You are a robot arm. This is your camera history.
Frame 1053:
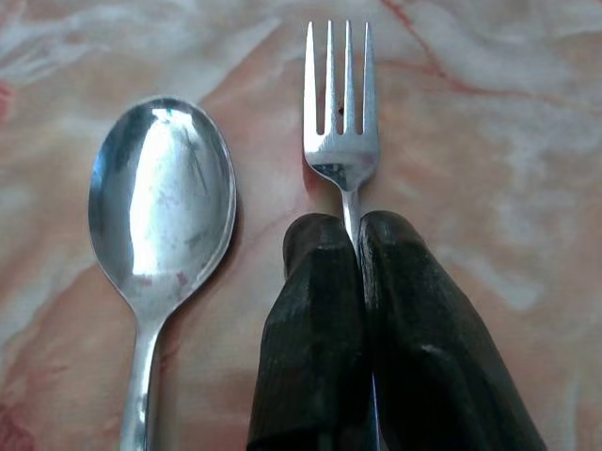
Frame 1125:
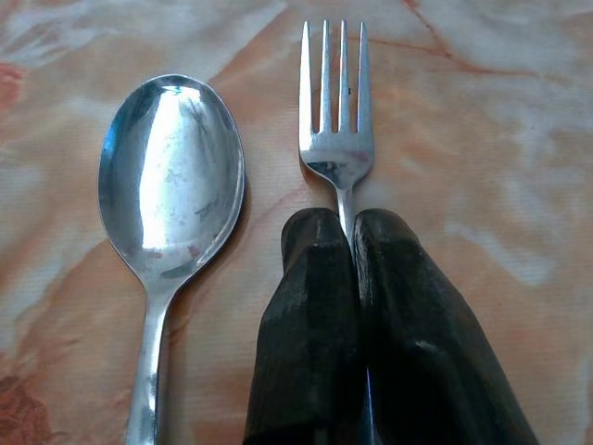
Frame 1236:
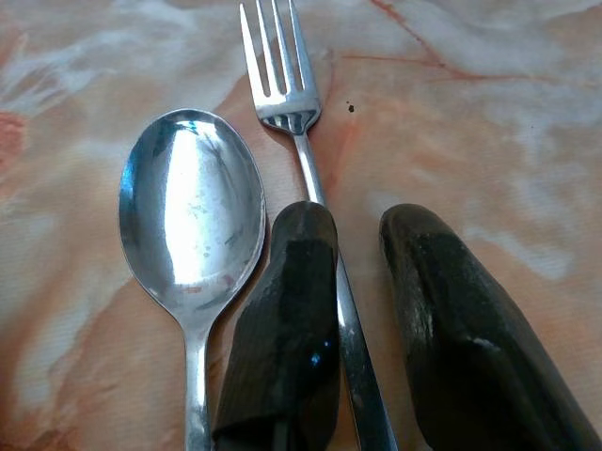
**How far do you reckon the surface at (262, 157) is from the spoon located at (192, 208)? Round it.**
3 centimetres.

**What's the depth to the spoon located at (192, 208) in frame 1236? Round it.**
11 centimetres.

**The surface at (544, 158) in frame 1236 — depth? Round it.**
12 centimetres.

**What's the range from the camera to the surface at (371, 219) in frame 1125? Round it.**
9 centimetres.

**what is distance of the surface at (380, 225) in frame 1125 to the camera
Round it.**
8 centimetres.

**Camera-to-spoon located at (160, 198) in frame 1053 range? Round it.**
11 centimetres.

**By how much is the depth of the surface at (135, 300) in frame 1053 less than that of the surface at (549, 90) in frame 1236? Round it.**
4 centimetres.

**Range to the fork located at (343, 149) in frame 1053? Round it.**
12 centimetres.

